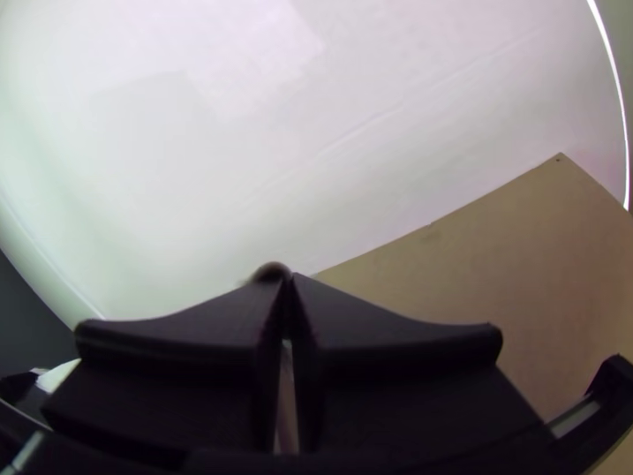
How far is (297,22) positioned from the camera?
0.398 m

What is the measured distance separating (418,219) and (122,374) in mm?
591

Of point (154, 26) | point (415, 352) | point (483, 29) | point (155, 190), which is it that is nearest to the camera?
point (415, 352)

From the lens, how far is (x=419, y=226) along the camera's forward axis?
0.586 meters

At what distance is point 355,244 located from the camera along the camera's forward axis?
0.629 meters

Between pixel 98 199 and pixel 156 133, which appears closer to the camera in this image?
pixel 156 133

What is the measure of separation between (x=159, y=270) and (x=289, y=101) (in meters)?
0.587

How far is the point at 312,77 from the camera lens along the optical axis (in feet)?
1.478

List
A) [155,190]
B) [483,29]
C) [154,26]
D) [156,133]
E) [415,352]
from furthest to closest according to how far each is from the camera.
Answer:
[155,190], [156,133], [154,26], [483,29], [415,352]

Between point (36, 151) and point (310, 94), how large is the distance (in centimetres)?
84.1

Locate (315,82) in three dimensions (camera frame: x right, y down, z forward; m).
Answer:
(0.002, -0.255, 0.456)

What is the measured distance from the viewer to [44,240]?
2.687 feet

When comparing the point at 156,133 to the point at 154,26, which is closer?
the point at 154,26

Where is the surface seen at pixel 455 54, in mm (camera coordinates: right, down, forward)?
(240, -292, 398)

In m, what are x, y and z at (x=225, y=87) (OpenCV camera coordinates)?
(-0.158, -0.263, 0.472)

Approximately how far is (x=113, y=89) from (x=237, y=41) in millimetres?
308

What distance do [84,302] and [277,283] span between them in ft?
4.443

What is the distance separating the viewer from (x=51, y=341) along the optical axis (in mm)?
1151

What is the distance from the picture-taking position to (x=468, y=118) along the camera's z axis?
0.457 meters

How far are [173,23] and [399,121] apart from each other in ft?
1.472

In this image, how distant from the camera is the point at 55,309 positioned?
1.163 metres

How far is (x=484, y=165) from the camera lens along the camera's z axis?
0.499 meters

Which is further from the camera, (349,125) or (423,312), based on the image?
(349,125)
